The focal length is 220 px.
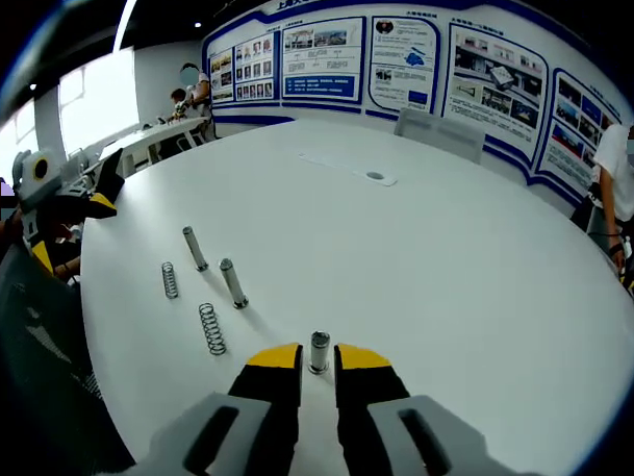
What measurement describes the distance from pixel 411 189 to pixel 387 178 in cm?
6.2

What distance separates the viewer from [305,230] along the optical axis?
30.4cm

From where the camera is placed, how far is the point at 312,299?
0.215 m

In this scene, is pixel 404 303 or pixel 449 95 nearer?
pixel 404 303

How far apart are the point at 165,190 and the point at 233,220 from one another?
26.8 cm

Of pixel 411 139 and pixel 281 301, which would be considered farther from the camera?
pixel 411 139

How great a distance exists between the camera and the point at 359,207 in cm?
35.7

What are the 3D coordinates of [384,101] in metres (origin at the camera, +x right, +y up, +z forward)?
(0.660, 1.347, 1.786)

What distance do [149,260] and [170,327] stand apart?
5.00 inches

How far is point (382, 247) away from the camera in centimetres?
28.0

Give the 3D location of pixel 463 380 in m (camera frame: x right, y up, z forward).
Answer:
(0.135, -0.131, 0.136)

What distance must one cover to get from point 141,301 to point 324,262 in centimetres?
23.3

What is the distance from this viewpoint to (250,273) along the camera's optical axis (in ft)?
0.786

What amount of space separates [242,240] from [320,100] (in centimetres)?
251.3

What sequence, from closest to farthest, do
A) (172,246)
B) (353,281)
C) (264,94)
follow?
(353,281) → (172,246) → (264,94)

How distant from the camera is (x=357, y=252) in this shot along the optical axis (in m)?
0.271

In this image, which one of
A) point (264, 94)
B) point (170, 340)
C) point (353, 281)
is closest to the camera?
point (170, 340)

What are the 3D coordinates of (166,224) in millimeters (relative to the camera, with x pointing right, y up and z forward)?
(-259, 24, 312)

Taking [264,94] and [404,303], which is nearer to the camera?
[404,303]

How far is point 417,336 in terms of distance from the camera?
179mm

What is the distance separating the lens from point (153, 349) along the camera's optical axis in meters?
0.151

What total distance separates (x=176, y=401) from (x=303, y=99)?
2.889m

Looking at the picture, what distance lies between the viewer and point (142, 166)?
304.6 cm
